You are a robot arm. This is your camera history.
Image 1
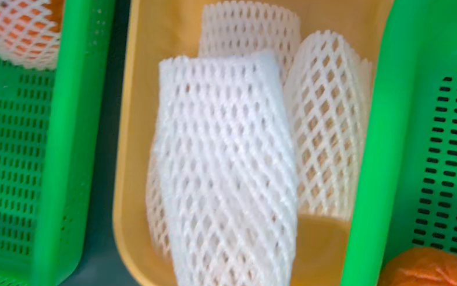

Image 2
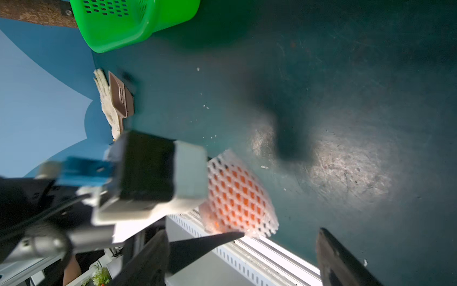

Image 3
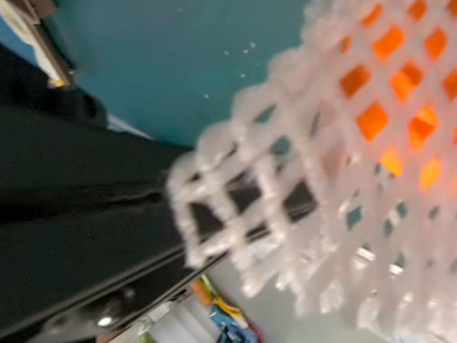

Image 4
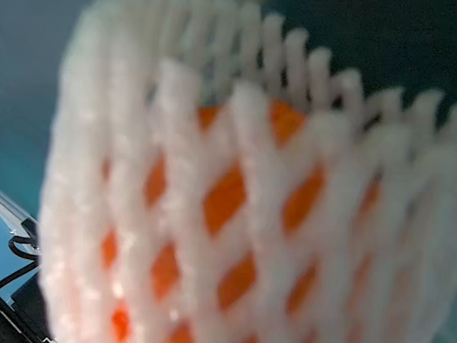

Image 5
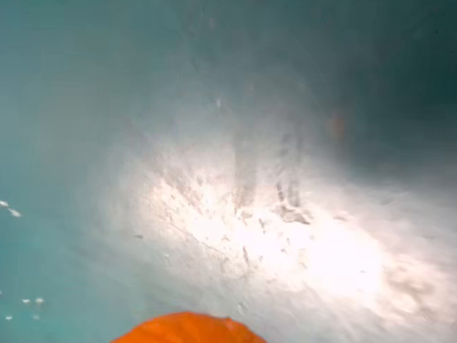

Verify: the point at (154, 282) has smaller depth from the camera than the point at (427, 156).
no

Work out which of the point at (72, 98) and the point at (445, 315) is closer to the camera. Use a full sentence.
Of the two, the point at (72, 98) and the point at (445, 315), the one nearest the camera is the point at (445, 315).

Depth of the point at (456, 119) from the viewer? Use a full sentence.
The photo places the point at (456, 119) at a depth of 0.149 meters.

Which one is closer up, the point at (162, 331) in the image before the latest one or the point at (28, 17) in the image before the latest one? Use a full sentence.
Looking at the point at (162, 331) in the image before the latest one and the point at (28, 17) in the image before the latest one, what sits nearer the lens is the point at (162, 331) in the image before the latest one.

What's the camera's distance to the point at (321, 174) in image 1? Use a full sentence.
In camera coordinates, the point at (321, 174) in image 1 has a depth of 0.214 meters.

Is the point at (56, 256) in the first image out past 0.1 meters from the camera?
yes

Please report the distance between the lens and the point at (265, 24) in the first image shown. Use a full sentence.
The point at (265, 24) in the first image shown is at a depth of 0.275 meters.

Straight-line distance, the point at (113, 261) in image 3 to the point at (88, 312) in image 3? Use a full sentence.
The point at (113, 261) in image 3 and the point at (88, 312) in image 3 are 0.025 meters apart.

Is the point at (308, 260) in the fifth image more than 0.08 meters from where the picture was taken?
yes

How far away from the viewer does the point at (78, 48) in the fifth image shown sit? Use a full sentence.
The point at (78, 48) in the fifth image shown is at a depth of 0.198 meters.

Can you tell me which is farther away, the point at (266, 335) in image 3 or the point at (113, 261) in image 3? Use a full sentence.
Of the point at (266, 335) in image 3 and the point at (113, 261) in image 3, the one farther from the camera is the point at (266, 335) in image 3.

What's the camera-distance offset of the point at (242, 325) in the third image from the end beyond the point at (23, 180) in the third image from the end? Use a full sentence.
Taking the point at (23, 180) in the third image from the end as the reference, the point at (242, 325) in the third image from the end is farther away by 0.791 meters.

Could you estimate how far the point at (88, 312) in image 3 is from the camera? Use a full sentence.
The range from the camera to the point at (88, 312) in image 3 is 0.127 meters.

